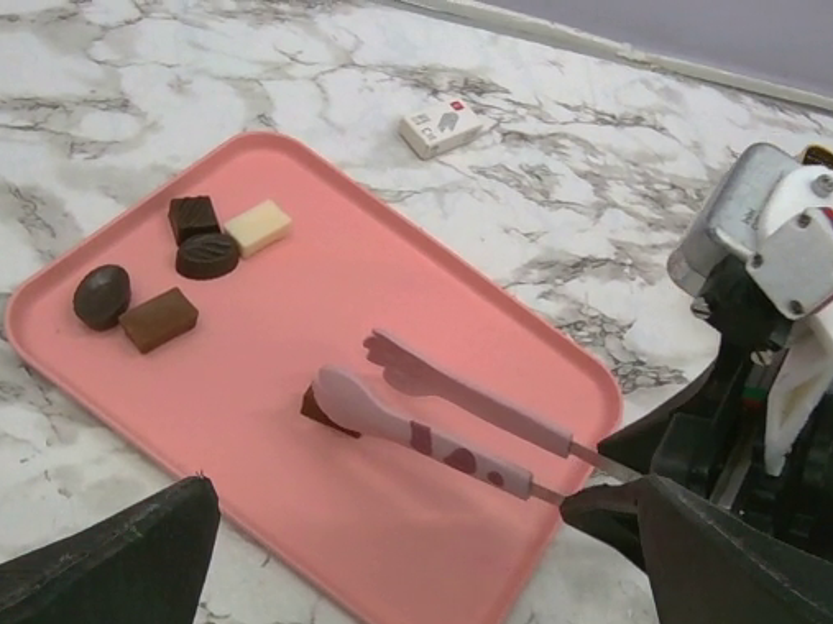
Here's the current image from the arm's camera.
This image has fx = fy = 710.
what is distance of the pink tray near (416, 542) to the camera 38 cm
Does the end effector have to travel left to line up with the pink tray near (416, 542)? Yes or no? Yes
